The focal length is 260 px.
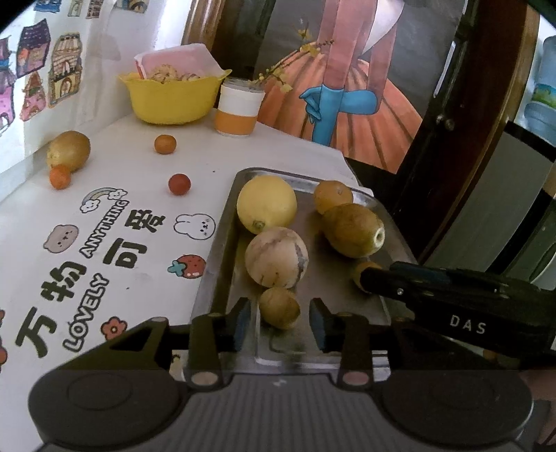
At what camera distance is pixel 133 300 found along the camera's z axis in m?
0.153

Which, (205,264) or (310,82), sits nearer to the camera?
(205,264)

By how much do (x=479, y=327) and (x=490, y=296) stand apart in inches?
1.00

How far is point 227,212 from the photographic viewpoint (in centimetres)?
24.1

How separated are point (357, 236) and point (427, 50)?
837 millimetres

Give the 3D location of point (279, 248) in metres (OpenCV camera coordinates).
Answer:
(0.000, 0.005, 0.179)

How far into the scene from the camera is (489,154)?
56.0cm

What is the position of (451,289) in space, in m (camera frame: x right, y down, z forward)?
(0.095, 0.027, 0.117)

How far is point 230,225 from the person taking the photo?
228mm

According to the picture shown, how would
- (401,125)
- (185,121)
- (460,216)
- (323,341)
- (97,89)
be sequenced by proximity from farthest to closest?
(401,125) > (460,216) > (185,121) > (97,89) > (323,341)

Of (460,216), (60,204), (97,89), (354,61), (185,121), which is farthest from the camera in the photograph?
(460,216)

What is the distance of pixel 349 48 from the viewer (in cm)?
59.9

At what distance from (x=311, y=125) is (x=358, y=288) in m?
0.690

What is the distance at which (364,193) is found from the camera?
0.355 m

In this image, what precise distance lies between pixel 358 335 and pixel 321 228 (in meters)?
0.204

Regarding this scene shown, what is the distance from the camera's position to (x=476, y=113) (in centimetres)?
59.3

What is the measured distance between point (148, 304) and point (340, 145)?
81.1 cm

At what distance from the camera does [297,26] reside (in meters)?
0.560

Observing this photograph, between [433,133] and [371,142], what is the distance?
0.258 metres

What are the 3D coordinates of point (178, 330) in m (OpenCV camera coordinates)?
(-0.040, 0.036, 0.092)

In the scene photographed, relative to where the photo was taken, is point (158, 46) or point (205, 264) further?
point (158, 46)

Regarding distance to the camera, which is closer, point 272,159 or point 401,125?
point 272,159

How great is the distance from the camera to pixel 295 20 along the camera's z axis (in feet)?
1.793
